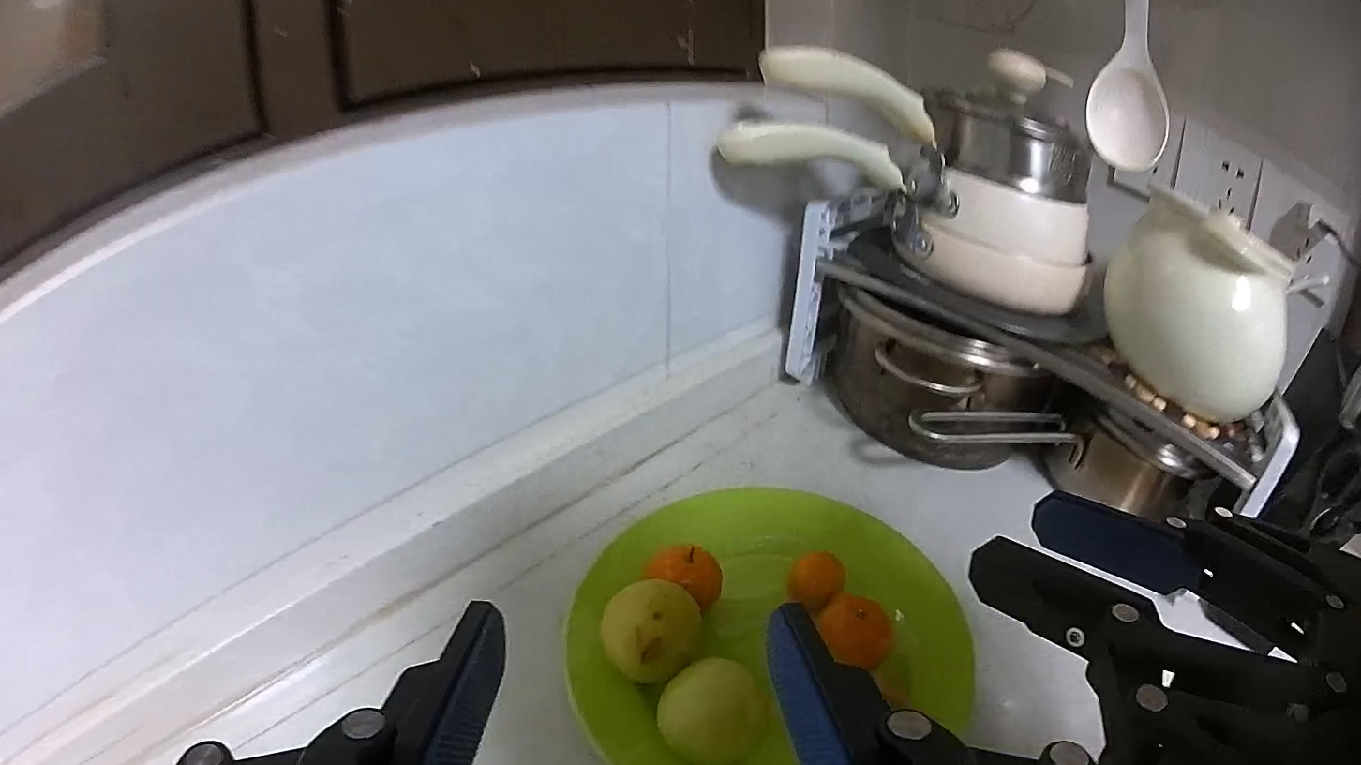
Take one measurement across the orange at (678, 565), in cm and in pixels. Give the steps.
True size ≈ 3.9 cm
Endpoints: (656, 553), (721, 590)
Size in pixels = √((721 − 656)² + (590 − 553)²) = 75 px
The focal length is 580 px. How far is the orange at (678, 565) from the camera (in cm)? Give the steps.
Distance = focal length × true size / size in pixels = 580 × 3.9 / 75 = 30.2 cm
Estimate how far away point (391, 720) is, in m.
0.08
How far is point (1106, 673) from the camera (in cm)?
8.1
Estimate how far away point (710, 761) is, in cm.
22.7
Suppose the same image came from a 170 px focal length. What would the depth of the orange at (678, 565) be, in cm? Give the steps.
Distance = focal length × true size / size in pixels = 170 × 3.9 / 75 = 8.8 cm
